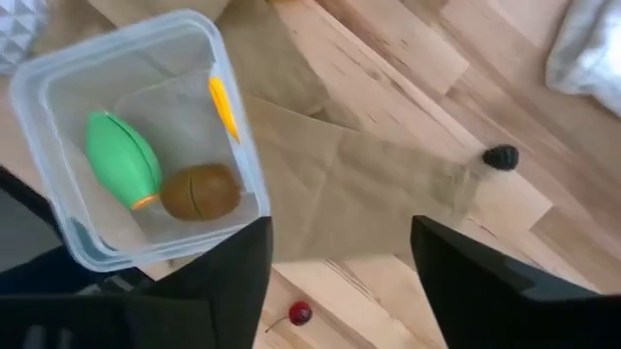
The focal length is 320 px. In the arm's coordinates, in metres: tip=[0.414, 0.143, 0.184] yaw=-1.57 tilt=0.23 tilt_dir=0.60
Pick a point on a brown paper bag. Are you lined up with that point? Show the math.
Brown paper bag: pixel (350, 184)
Where the gripper would land: (355, 162)
Offset right in the picture ≈ -0.004 m
Offset up in the picture ≈ -0.021 m
Picture right, in the arm's axes = (cos(yaw), sin(yaw)) = (cos(-1.57), sin(-1.57)) = (0.001, -1.000)
Picture up, in the arm's axes = (-sin(yaw), cos(yaw)) = (1.000, 0.001)
Move = offset right × picture right + offset up × picture up = -0.004 × (0.001, -1.000) + (-0.021) × (1.000, 0.001) = (-0.021, 0.004) m
Target = tip + move = (0.414, 0.143) + (-0.021, 0.004) = (0.393, 0.147) m
Distance to move = √((-0.021)² + 0.004²) = 0.021 m
Lined up (within 0.02 m)? 0.021 ≥ 0.02, so no
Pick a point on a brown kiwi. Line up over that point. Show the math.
Brown kiwi: pixel (202, 190)
Where the gripper would land: (355, 162)
Offset right in the picture ≈ -0.122 m
Offset up in the picture ≈ -0.019 m
Picture right, in the arm's axes = (cos(yaw), sin(yaw)) = (cos(-1.57), sin(-1.57)) = (0.001, -1.000)
Picture up, in the arm's axes = (-sin(yaw), cos(yaw)) = (1.000, 0.001)
Move = offset right × picture right + offset up × picture up = -0.122 × (0.001, -1.000) + (-0.019) × (1.000, 0.001) = (-0.019, 0.122) m
Target = tip + move = (0.414, 0.143) + (-0.019, 0.122) = (0.395, 0.265) m
Distance to move = √((-0.019)² + 0.122²) = 0.123 m
Lined up before the move (within 0.02 m)? 0.123 ≥ 0.02, so no
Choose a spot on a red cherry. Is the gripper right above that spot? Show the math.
Red cherry: pixel (300, 312)
Where the gripper would land: (355, 162)
Offset right in the picture ≈ -0.052 m
Offset up in the picture ≈ -0.155 m
Picture right, in the arm's axes = (cos(yaw), sin(yaw)) = (cos(-1.57), sin(-1.57)) = (0.001, -1.000)
Picture up, in the arm's axes = (-sin(yaw), cos(yaw)) = (1.000, 0.001)
Move = offset right × picture right + offset up × picture up = -0.052 × (0.001, -1.000) + (-0.155) × (1.000, 0.001) = (-0.155, 0.052) m
Target = tip + move = (0.414, 0.143) + (-0.155, 0.052) = (0.259, 0.195) m
Distance to move = √((-0.155)² + 0.052²) = 0.163 m
Lined up (within 0.02 m)? 0.163 ≥ 0.02, so no
